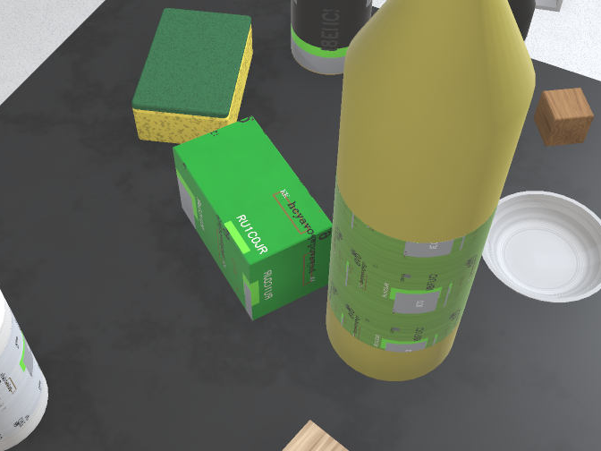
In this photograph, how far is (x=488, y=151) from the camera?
0.38m

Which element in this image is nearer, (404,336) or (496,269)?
(404,336)

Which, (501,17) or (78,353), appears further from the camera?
(78,353)

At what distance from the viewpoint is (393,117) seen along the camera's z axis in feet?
1.21

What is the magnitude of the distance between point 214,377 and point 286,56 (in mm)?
308

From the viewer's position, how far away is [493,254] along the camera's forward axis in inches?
23.75

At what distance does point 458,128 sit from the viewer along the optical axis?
36.5 cm

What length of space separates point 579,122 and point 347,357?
0.27m

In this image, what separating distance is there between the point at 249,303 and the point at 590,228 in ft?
0.82

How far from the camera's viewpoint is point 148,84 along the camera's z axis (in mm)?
655

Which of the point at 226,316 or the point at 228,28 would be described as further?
the point at 228,28

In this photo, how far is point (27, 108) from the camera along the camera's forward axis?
0.69 metres

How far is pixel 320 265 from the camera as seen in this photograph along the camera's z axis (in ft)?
1.88

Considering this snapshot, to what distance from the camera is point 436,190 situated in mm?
395

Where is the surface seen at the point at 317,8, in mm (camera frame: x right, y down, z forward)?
(14, -169, 665)

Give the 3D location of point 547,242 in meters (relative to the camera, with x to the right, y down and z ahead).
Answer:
(0.179, 0.012, 0.617)

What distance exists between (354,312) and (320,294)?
88 mm
